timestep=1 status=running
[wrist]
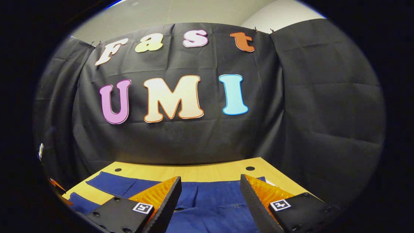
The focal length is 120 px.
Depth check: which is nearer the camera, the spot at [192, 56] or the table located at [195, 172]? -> table located at [195, 172]
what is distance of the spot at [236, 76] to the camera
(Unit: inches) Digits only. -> 32.1
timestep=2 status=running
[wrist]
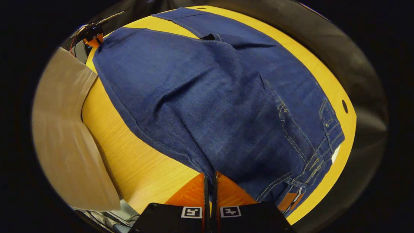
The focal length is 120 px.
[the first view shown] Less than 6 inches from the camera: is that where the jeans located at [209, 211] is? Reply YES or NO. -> NO.
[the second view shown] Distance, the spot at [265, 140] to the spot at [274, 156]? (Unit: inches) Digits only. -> 1.4
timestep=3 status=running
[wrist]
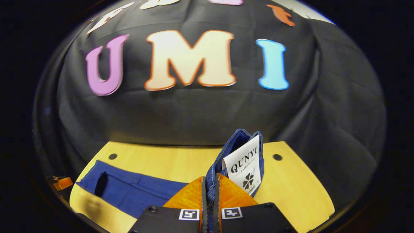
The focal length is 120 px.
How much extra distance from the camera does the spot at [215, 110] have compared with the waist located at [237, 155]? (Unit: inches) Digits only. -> 15.1
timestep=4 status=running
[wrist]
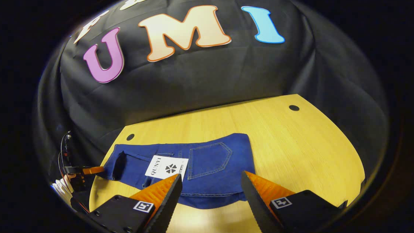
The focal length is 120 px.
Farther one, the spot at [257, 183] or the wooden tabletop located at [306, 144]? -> wooden tabletop located at [306, 144]
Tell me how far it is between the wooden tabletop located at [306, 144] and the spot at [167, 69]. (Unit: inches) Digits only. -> 25.9
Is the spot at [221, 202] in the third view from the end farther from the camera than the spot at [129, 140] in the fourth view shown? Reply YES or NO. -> NO.
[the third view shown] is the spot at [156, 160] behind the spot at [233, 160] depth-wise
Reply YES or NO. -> YES.
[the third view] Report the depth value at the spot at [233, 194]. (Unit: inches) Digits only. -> 3.4
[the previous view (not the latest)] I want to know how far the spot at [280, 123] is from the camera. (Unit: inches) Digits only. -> 24.1
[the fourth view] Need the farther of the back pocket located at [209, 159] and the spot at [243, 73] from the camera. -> spot at [243, 73]
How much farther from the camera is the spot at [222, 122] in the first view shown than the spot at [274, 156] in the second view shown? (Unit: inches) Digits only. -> 24.6
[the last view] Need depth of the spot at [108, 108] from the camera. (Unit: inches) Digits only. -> 21.9
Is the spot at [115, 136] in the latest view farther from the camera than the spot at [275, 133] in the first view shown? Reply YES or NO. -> NO.
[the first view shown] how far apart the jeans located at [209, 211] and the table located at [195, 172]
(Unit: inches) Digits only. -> 13.2
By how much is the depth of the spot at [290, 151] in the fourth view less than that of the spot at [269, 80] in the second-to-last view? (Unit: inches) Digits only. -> 7.7
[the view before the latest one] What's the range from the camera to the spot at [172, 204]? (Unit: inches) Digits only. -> 2.7
